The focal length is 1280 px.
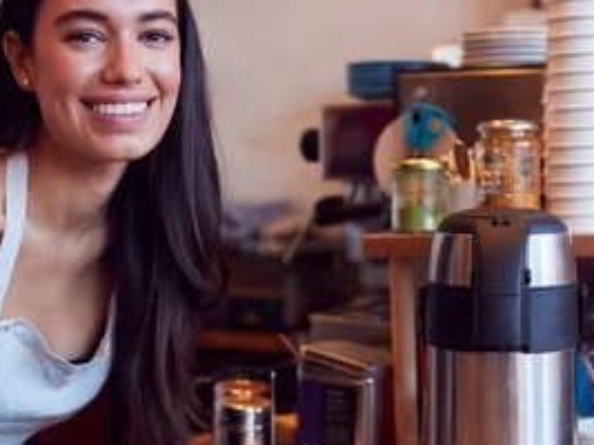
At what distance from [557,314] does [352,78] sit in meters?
1.48

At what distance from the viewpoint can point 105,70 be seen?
63.1 inches

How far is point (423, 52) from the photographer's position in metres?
3.96

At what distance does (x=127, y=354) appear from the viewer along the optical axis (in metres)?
1.83

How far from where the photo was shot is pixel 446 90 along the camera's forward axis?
184 centimetres

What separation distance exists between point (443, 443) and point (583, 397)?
36cm

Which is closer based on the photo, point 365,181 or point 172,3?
point 172,3

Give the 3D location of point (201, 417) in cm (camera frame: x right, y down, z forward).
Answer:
(-14, 29, 192)

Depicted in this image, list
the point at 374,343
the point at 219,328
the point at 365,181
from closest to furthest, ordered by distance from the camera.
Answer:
the point at 374,343 → the point at 365,181 → the point at 219,328

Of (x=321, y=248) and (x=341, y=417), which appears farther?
(x=321, y=248)

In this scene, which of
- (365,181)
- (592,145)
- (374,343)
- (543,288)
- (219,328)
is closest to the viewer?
(543,288)

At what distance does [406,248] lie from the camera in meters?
1.60

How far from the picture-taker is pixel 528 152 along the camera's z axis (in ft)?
5.29

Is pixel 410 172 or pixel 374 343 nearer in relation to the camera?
pixel 410 172

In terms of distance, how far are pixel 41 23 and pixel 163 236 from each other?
34 cm

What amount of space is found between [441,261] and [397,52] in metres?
2.78

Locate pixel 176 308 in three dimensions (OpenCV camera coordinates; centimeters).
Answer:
(-17, 12, 182)

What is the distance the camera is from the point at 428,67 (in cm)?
189

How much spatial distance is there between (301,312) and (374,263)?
0.37 meters

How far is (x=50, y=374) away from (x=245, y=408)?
30cm

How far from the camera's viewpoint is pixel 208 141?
1.79m

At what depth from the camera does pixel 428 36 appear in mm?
3956

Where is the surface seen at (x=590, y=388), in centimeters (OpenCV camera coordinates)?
(37, 21, 159)
